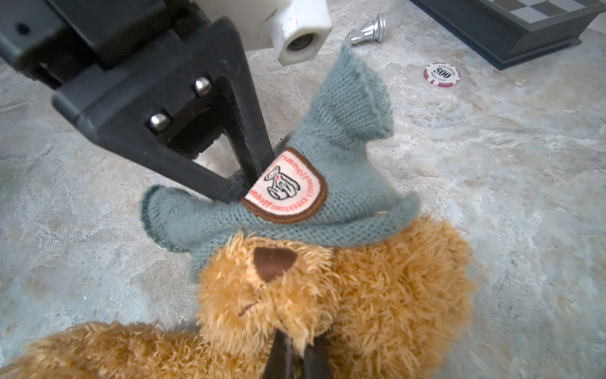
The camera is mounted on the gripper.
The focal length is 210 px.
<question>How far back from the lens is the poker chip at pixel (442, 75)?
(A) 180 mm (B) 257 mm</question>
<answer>B</answer>
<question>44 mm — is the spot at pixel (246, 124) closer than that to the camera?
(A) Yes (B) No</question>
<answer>B</answer>
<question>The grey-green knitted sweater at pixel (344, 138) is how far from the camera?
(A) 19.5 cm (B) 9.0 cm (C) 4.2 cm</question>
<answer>B</answer>
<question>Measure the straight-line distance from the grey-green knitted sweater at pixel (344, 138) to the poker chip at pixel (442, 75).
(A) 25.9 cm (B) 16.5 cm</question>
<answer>A</answer>
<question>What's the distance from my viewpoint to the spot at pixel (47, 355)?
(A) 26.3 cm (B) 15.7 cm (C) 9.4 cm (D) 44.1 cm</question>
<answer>C</answer>
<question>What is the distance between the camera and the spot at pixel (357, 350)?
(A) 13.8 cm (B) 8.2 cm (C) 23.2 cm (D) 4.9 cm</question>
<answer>B</answer>
